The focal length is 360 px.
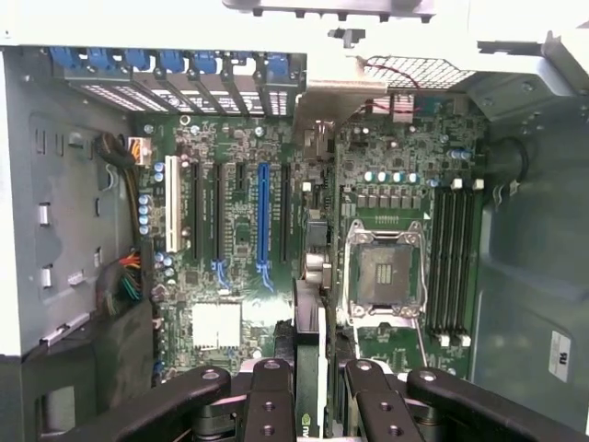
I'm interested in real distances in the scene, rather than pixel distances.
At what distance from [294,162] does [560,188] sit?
20.3 cm

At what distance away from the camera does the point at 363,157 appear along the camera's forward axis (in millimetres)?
334

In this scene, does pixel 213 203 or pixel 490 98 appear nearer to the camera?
pixel 490 98

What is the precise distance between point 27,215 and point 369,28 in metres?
0.211

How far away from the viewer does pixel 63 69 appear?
0.216 metres

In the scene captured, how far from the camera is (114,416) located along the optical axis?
0.079 metres

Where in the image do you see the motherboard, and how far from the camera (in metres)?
[230, 239], 0.340 metres

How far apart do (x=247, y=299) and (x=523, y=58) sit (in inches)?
10.96

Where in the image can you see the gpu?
[308, 230]

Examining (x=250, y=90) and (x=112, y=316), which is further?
(x=112, y=316)

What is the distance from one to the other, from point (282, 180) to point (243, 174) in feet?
0.116

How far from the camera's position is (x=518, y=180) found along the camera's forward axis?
11.42 inches

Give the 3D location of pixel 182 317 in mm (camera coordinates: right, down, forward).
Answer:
(-107, 88, 347)

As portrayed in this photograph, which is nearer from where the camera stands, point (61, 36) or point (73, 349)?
point (61, 36)

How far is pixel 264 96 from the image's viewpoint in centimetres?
25.2

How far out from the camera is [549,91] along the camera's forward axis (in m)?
0.203

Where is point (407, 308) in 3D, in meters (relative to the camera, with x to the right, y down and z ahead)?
(0.108, 0.080, 0.346)

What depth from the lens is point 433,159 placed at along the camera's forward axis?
1.103 feet

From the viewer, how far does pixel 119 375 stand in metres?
0.263
